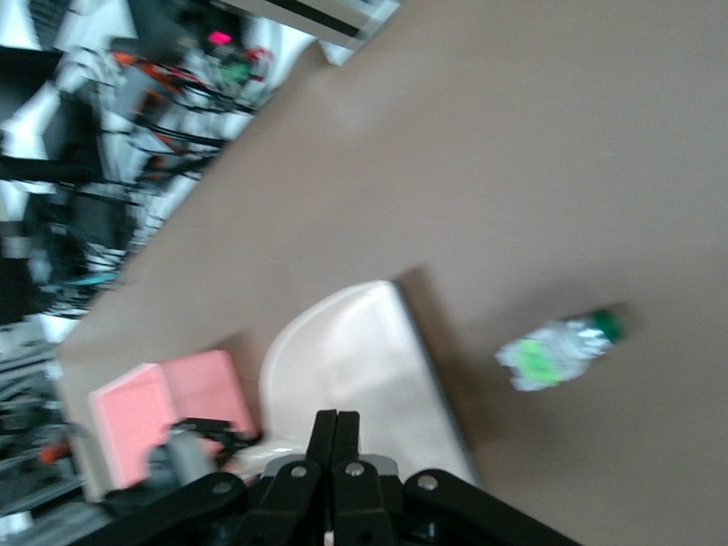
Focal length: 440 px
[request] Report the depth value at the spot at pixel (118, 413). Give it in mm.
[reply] 603 millimetres
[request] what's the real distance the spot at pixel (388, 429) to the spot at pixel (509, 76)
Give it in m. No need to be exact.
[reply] 0.32 metres
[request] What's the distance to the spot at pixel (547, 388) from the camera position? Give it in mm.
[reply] 338 millimetres
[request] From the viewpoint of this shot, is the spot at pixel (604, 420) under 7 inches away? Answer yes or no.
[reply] no
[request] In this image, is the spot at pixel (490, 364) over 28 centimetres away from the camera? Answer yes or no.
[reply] yes
